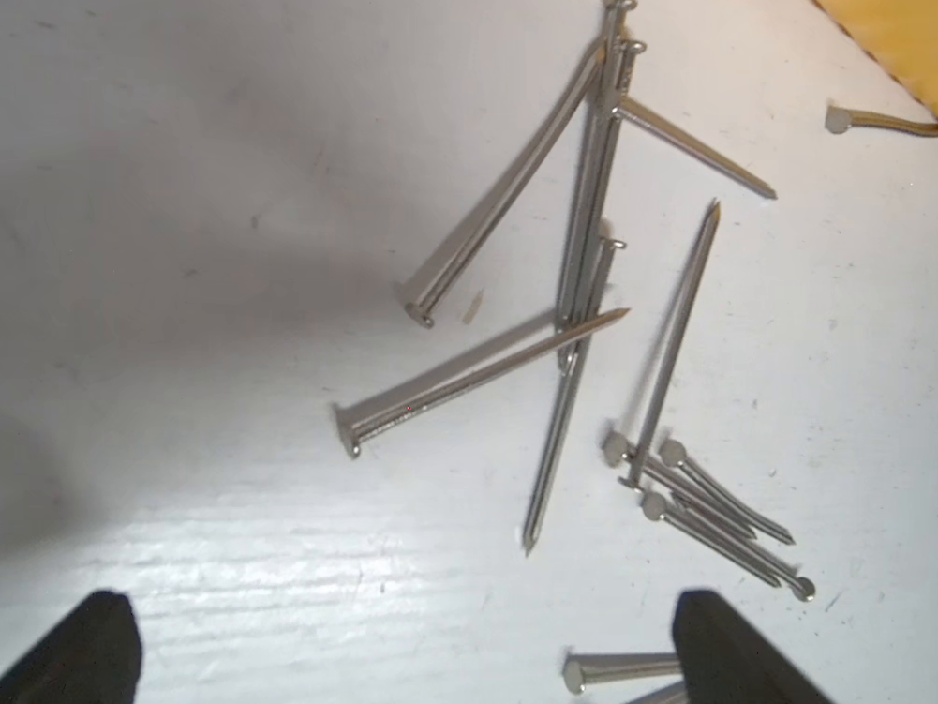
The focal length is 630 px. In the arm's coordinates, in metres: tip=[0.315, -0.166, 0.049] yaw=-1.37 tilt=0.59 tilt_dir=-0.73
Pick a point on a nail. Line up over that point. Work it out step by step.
Nail: at (384, 419)
Going straight down, the gripper lands at: (323, 505)
Error right in the picture ~ 0.013 m
Error up in the picture ~ 0.016 m
Picture right, in the arm's axes = (cos(yaw), sin(yaw)) = (cos(-1.37), sin(-1.37)) = (0.199, -0.980)
Picture up, in the arm's axes = (-sin(yaw), cos(yaw)) = (0.980, 0.199)
Move = error right * picture right + error up * picture up = 0.013 * (0.199, -0.980) + 0.016 * (0.980, 0.199) = (0.018, -0.010) m
Target = tip + move = (0.315, -0.166) + (0.018, -0.010) = (0.333, -0.176) m
Distance to move = sqrt(0.018**2 + (-0.010)**2) = 0.021 m
Lined up to begin with (within 0.02 m)? 0.021 >= 0.02, so no
